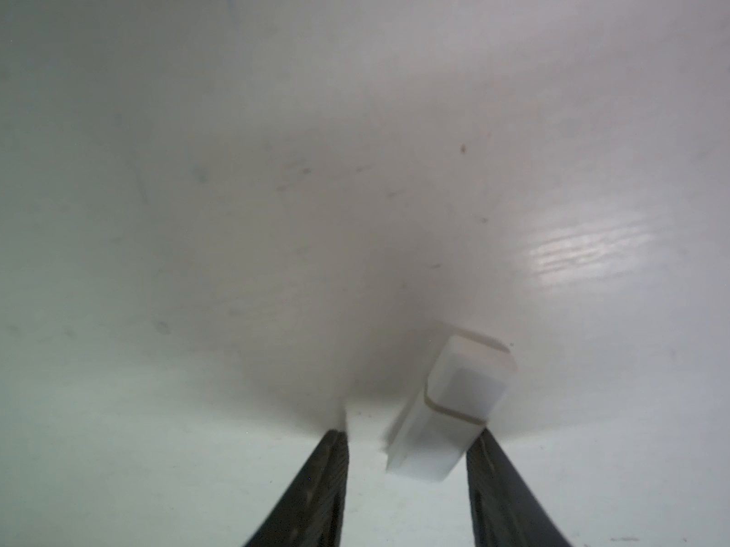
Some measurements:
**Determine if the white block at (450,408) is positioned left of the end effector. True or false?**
false

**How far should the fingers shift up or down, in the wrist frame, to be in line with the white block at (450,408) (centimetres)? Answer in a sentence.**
The vertical component of the white block at (450,408)'s offset from the gripper axis, in the wrist image, is 2cm up.

